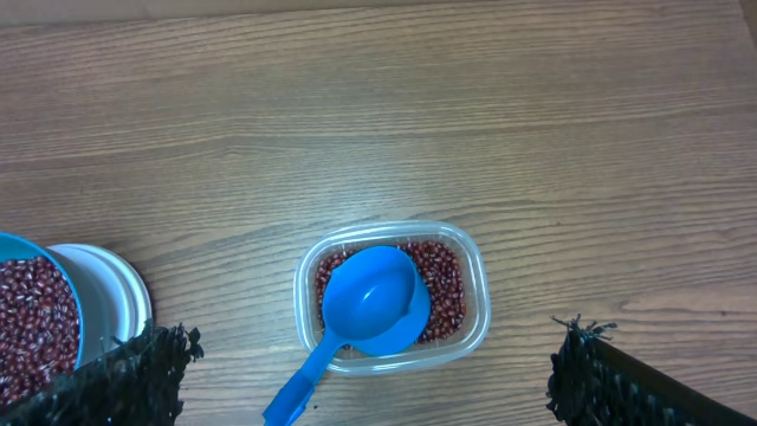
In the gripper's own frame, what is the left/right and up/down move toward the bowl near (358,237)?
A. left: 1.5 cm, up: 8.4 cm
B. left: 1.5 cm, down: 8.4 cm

B

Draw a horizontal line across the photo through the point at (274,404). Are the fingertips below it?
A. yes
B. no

B

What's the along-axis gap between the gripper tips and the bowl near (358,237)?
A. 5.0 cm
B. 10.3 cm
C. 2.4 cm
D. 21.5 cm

D

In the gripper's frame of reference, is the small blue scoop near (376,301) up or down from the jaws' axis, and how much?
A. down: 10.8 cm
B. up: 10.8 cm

A

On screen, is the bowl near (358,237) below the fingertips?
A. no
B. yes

A

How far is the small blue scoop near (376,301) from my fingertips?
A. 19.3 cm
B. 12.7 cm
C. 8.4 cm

A

